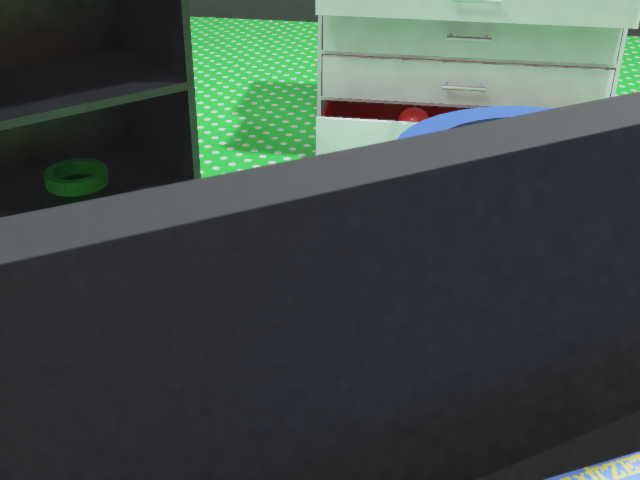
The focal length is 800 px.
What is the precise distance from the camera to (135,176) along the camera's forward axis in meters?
1.417

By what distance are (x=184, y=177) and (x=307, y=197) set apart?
1323 millimetres

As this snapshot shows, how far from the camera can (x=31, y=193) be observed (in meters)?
1.354

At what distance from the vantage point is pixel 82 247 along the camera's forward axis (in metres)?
0.098

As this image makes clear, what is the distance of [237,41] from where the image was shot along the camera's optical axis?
114.03 inches

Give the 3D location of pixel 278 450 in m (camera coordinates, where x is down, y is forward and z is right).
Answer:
(0.034, 0.131, -0.007)

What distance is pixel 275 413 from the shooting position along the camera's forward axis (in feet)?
0.415

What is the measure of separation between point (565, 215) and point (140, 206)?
0.073m

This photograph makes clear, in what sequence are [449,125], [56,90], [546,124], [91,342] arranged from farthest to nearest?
[56,90] > [449,125] > [546,124] > [91,342]

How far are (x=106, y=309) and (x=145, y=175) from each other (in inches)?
53.28

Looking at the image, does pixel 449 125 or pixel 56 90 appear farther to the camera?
pixel 56 90

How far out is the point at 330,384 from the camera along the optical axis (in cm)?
12.9

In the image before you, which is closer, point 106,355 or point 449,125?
point 106,355

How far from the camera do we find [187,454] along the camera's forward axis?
12.2cm

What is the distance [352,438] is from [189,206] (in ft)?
0.178

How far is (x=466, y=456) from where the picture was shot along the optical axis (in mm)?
156

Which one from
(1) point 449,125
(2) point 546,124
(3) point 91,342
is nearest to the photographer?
(3) point 91,342

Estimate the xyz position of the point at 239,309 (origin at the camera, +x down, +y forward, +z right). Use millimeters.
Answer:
(10, 114, -11)

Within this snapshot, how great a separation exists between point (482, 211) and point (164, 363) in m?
0.055

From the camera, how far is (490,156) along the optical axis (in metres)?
0.123

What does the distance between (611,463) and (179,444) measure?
0.075 m

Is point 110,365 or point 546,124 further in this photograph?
point 546,124

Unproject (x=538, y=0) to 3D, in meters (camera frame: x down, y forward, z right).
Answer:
(-0.506, 1.693, 0.462)
